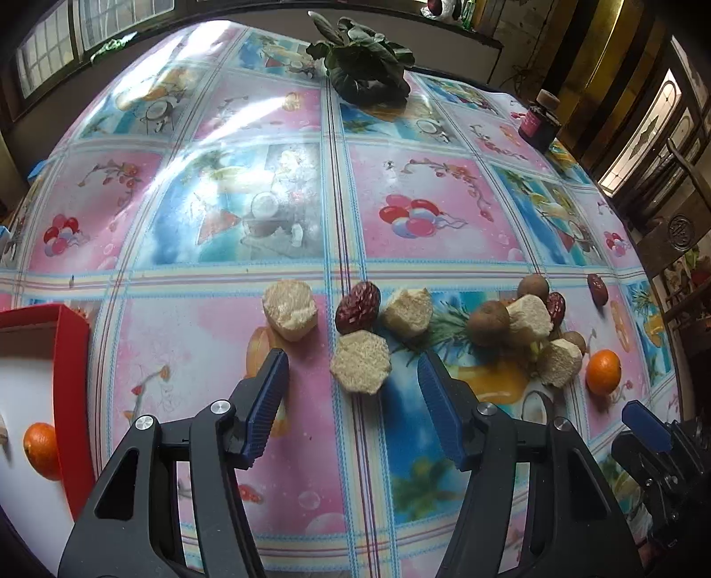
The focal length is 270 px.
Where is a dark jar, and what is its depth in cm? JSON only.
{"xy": [540, 120], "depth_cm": 27.0}
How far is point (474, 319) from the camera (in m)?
0.136
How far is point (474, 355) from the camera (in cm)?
14.2
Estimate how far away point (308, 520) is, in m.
0.092
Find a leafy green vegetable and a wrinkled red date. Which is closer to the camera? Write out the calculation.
Leafy green vegetable: at (365, 71), depth ≈ 24.8 cm
Wrinkled red date: at (358, 307), depth ≈ 12.9 cm
Depths: 12.9 < 24.8
Answer: wrinkled red date
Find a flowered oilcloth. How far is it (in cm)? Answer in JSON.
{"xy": [422, 178], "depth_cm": 20.8}
